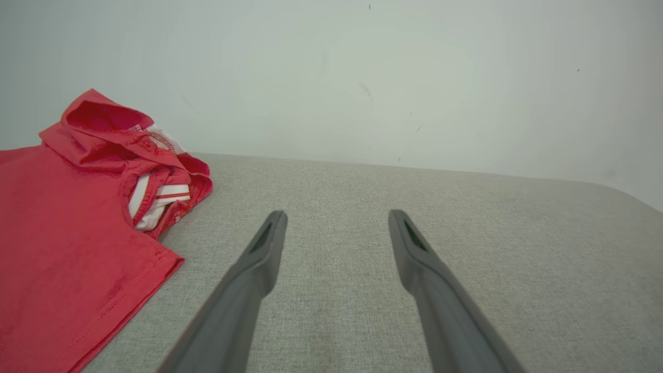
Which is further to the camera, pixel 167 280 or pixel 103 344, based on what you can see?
pixel 167 280

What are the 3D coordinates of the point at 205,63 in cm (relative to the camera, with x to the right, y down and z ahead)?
(-27.1, -25.4, 55.6)

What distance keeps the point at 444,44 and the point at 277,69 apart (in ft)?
1.242

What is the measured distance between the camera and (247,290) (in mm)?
70

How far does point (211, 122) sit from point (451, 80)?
23.29 inches

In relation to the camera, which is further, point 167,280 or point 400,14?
point 400,14

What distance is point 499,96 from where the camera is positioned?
63.5 centimetres

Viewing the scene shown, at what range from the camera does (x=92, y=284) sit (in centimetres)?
17.1

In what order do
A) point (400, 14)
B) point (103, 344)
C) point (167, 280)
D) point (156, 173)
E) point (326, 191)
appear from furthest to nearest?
1. point (400, 14)
2. point (326, 191)
3. point (156, 173)
4. point (167, 280)
5. point (103, 344)

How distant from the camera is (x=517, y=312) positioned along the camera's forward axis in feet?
0.666

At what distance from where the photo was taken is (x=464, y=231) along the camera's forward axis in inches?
11.09

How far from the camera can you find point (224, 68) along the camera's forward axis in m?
0.564

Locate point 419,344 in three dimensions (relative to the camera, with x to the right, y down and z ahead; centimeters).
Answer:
(6.3, 11.5, 17.5)

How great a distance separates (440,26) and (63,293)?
701 mm

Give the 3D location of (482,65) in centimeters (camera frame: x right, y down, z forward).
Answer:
(36.3, -26.9, 59.4)

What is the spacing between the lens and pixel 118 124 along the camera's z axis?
230 millimetres

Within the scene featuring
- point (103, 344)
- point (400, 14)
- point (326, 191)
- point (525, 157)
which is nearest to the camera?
point (103, 344)

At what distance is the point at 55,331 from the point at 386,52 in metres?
0.641

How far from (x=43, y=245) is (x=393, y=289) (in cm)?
26.2

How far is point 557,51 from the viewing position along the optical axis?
0.584 meters

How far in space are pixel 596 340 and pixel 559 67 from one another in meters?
0.679

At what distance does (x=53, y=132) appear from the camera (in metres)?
0.223

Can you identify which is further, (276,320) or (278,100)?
(278,100)
